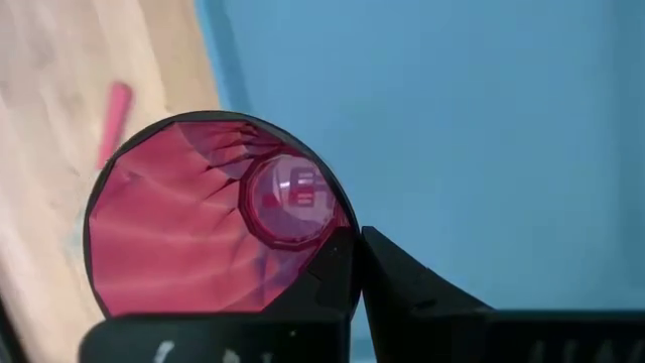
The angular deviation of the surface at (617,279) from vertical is 83°.
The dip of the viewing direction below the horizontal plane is 75°.
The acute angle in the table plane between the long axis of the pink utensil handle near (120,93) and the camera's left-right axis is 69°.
